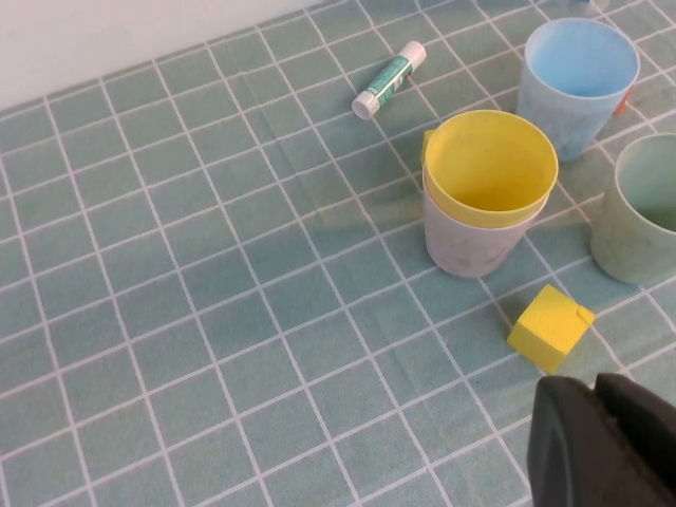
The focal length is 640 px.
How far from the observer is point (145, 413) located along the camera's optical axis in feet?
1.347

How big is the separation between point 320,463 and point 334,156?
0.236 metres

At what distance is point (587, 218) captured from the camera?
18.64 inches

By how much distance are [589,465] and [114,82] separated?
548 mm

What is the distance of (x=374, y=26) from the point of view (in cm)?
57.8

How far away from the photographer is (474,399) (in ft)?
1.345

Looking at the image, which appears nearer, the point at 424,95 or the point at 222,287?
the point at 222,287

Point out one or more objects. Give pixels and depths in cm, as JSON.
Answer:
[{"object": "yellow cube", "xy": [549, 327], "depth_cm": 39.5}]

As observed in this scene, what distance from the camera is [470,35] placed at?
57.1cm

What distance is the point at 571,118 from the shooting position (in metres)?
0.444

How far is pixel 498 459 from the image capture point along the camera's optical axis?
39.2 cm

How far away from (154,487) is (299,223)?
203 mm

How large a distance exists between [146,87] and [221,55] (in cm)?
7.0

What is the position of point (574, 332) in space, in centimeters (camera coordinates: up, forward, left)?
(-4.4, 39.3, -14.2)

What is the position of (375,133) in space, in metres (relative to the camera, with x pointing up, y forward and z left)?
(0.102, 0.518, -0.029)

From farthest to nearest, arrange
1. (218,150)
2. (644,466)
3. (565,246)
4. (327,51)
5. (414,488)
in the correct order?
(327,51) > (218,150) > (565,246) > (414,488) > (644,466)

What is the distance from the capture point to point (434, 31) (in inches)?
22.60

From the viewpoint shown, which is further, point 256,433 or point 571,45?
point 571,45
